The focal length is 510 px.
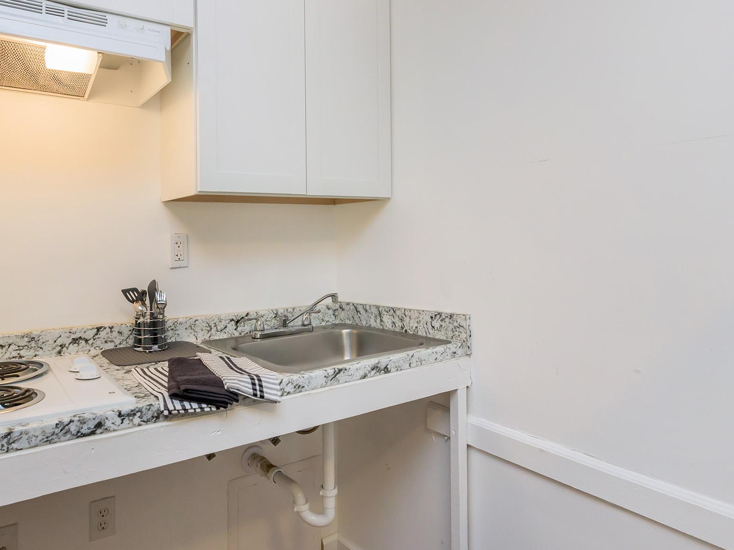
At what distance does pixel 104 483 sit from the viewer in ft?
5.08

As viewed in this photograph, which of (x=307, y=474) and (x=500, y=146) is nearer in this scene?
(x=500, y=146)

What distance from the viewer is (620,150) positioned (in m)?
1.31

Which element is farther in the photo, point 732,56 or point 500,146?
point 500,146

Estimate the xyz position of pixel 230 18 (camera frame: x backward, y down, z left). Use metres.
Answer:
(-1.44, -0.78, 0.41)

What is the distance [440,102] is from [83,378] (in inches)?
54.1

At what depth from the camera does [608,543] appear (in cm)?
139

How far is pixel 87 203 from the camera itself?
59.8 inches

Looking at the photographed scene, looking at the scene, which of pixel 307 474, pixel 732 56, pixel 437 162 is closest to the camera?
pixel 732 56

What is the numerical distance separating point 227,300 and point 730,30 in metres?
1.60

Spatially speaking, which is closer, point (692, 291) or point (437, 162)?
point (692, 291)

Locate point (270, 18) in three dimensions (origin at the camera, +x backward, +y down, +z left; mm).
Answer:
(-1532, -815, 308)

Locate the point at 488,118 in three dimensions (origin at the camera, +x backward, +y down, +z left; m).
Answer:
(-1.58, -0.48, -0.36)

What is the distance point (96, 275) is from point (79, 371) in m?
0.41

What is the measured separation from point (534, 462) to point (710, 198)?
0.81 m

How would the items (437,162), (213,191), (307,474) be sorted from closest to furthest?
1. (213,191)
2. (437,162)
3. (307,474)

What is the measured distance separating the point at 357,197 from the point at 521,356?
765 millimetres

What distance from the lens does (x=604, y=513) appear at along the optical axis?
4.56 feet

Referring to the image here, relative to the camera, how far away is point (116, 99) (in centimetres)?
153

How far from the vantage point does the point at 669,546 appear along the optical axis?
1.28 m

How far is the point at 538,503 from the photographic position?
1535 millimetres

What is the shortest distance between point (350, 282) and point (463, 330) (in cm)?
61

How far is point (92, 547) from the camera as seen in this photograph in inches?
60.8
